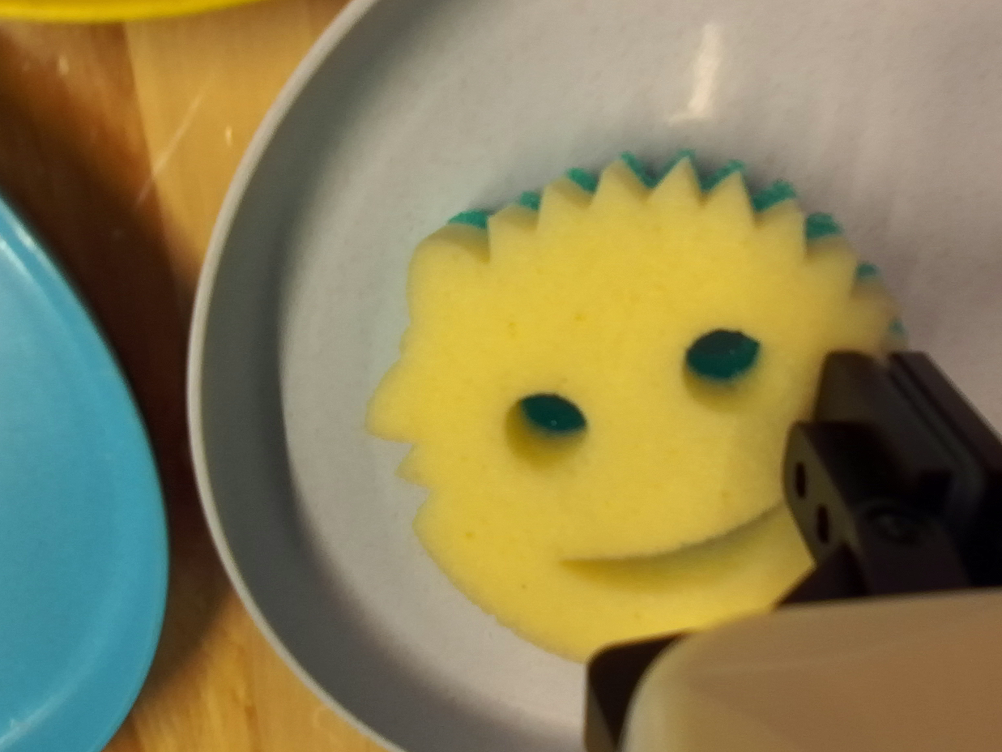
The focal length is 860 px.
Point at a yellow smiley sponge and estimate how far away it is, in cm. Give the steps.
Location: (633, 365)
Edges: (525, 639), (700, 182)
Size in pixels = sqrt((700 - 525)^2 + (639 - 182)^2) = 489 px
Real size ≈ 9.7 cm
Depth = focal length * real size / size in pixels = 860 * 9.7 / 489 = 17.1 cm
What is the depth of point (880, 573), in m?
0.103
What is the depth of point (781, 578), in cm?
16.9
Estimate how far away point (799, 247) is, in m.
0.145
